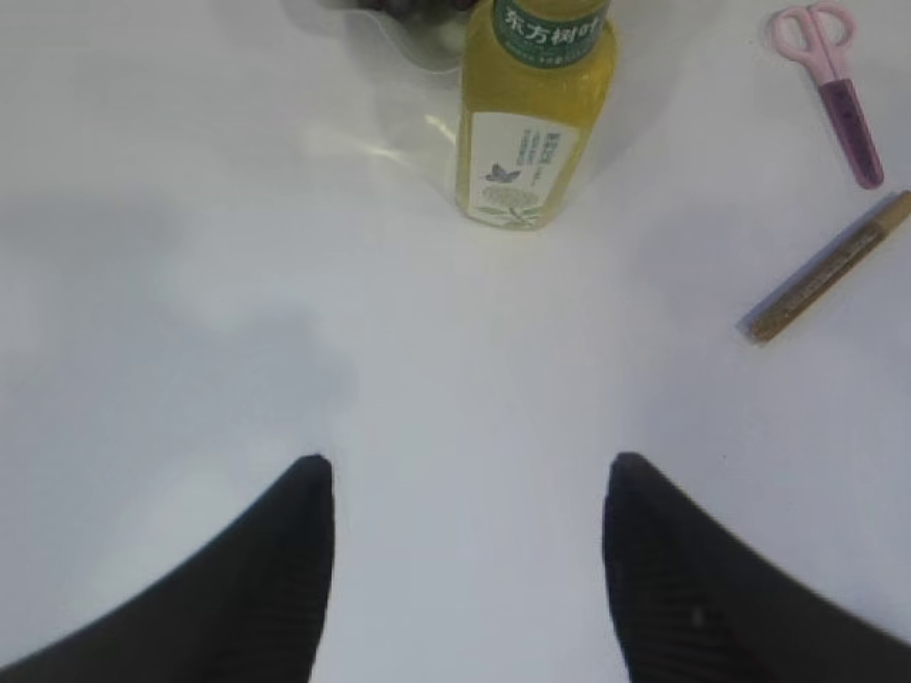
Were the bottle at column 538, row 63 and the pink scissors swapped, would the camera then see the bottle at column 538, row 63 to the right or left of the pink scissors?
right
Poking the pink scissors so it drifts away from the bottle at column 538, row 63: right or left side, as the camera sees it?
left
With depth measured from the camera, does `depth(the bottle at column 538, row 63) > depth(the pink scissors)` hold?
no
